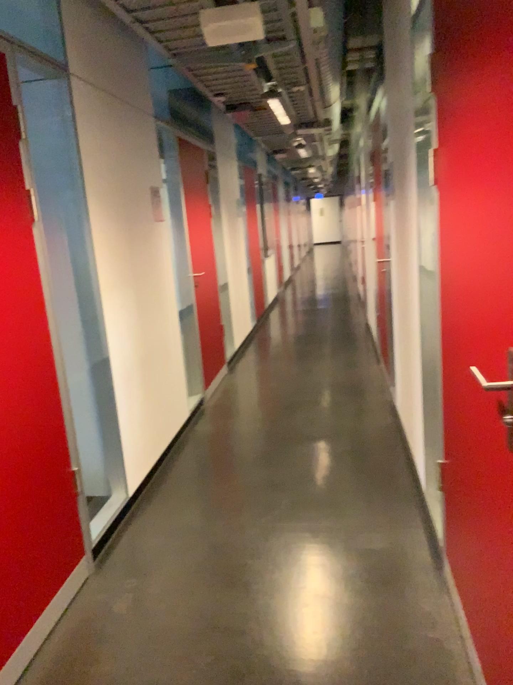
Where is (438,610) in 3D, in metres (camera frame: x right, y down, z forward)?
(0.66, 0.99, 2.07)

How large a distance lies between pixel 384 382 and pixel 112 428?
8.55 feet

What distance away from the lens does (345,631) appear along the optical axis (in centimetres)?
201

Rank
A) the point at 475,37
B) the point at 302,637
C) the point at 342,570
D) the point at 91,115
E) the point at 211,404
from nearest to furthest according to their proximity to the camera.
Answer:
the point at 475,37 → the point at 302,637 → the point at 342,570 → the point at 91,115 → the point at 211,404

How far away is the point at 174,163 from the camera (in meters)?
4.07

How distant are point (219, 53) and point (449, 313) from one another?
1.81 meters

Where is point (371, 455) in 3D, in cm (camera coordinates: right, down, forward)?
(70, 72, 343)

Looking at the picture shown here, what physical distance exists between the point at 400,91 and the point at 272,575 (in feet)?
7.63

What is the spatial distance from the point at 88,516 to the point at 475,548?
1856 mm

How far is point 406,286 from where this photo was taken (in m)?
3.02

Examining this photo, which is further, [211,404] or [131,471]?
[211,404]

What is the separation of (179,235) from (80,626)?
2.75 meters

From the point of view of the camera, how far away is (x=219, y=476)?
3.33 m

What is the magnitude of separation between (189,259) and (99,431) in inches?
74.9

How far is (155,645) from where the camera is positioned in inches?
79.7

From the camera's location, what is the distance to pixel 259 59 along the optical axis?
3.10 metres

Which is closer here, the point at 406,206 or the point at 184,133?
the point at 406,206

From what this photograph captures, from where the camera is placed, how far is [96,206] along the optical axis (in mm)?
2762

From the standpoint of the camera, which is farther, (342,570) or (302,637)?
(342,570)

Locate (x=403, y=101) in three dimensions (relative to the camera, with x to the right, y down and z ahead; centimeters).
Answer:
(72, -113, 276)

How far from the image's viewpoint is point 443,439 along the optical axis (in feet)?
6.95

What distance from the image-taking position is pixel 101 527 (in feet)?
9.04

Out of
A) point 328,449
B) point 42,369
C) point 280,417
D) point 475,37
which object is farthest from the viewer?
point 280,417
